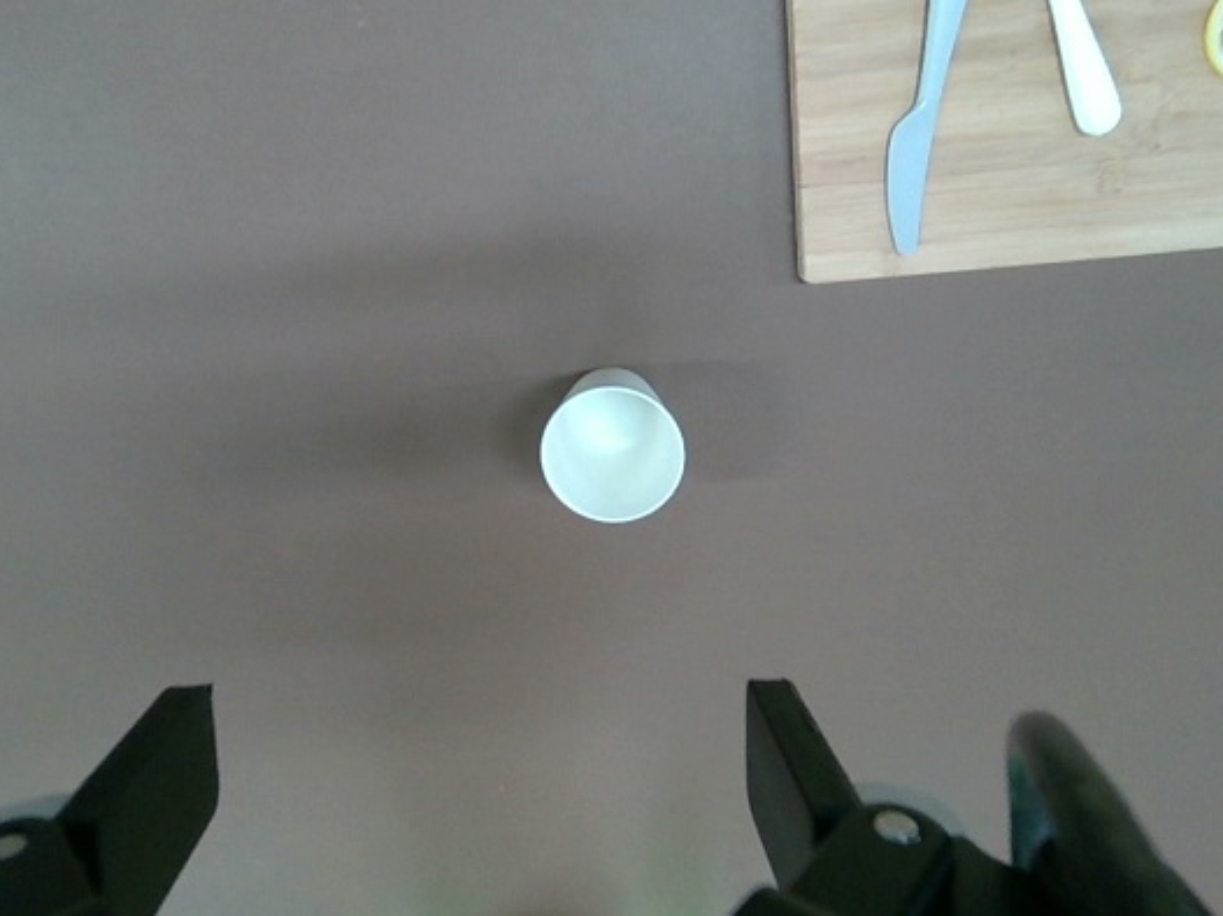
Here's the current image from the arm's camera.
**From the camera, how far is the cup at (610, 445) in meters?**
0.538 m

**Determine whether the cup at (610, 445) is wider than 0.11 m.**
No

